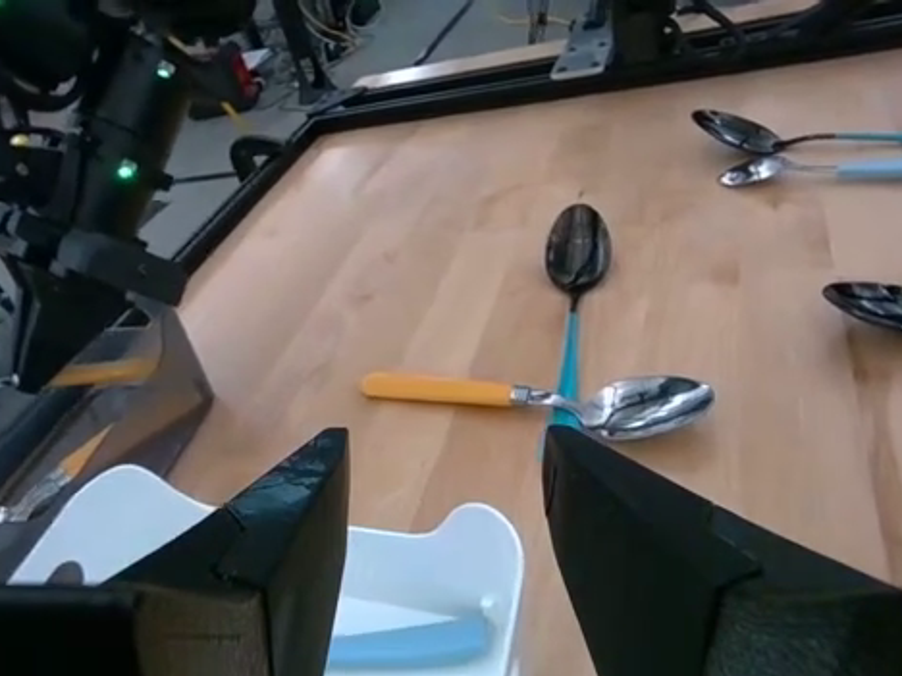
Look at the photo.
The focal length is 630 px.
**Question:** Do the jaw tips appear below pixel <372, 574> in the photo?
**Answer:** no

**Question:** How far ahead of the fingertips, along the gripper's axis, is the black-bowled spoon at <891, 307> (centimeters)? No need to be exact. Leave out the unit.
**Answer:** 18

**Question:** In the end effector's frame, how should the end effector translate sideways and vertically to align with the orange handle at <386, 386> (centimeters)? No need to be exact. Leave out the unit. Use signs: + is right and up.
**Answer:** [-1, -9]

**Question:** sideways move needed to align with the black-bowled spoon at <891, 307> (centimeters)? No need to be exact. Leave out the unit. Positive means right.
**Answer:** 23

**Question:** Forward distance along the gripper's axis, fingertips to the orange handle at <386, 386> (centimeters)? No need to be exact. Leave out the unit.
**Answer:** 25

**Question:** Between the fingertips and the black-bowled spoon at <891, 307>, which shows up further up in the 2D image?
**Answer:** the black-bowled spoon at <891, 307>

